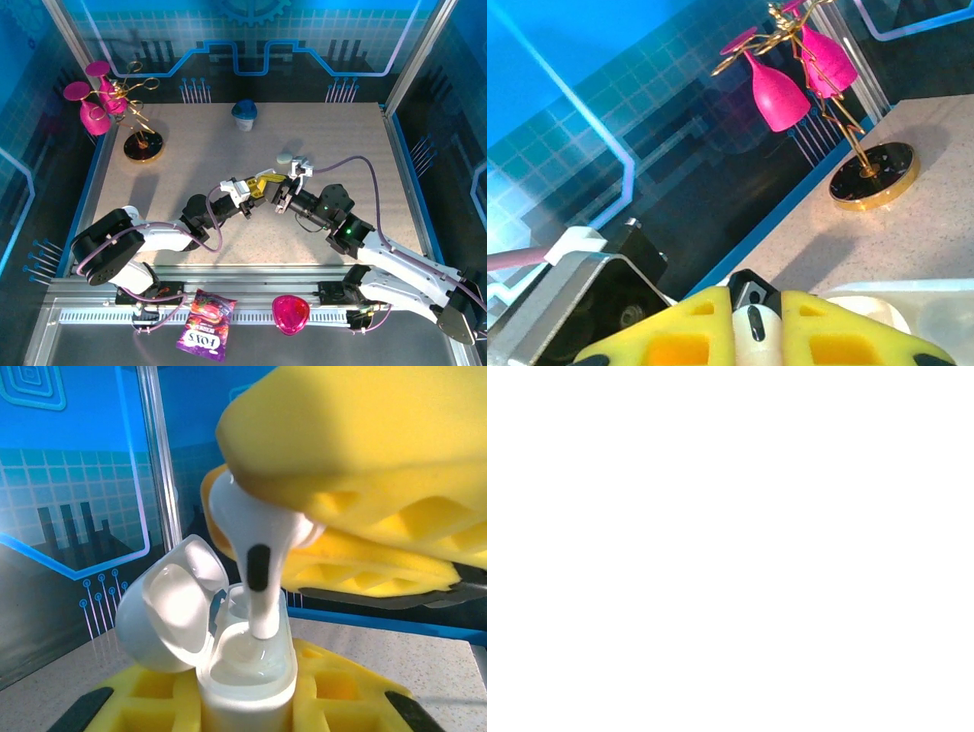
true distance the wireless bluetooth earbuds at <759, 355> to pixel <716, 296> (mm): 15
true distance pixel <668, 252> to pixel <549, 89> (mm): 344
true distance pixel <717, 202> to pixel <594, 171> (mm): 233
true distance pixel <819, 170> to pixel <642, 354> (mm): 809
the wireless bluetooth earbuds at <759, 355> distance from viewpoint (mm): 81
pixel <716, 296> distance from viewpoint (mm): 87
